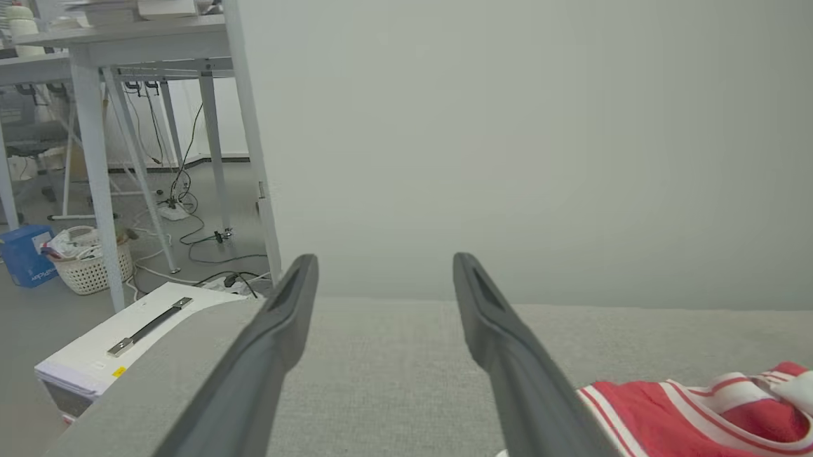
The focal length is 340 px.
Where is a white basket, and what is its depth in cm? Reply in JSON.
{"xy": [82, 272], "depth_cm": 112.1}
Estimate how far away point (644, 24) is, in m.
0.452
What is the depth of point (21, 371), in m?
0.841
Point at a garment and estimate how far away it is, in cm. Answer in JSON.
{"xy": [715, 443], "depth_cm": 21.9}
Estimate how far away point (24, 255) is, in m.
1.167
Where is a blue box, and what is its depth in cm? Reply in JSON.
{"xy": [32, 271], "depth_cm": 119.8}
